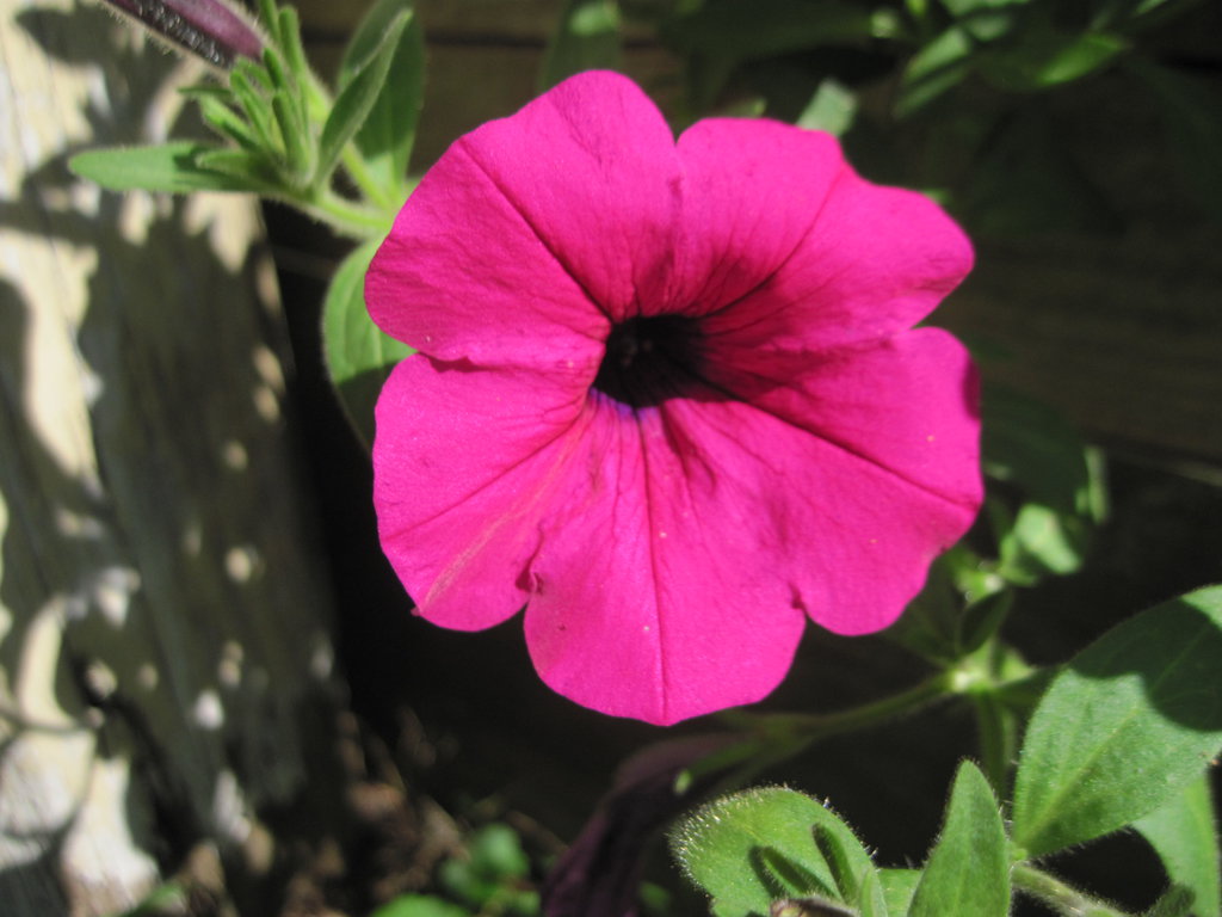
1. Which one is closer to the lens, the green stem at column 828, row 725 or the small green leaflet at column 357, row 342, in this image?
Should be the small green leaflet.
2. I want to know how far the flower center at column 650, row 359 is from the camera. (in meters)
About 0.154m from the camera.
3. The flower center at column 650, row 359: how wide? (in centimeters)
About 1.2cm.
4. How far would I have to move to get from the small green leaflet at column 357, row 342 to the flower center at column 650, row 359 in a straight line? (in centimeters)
approx 3.1cm
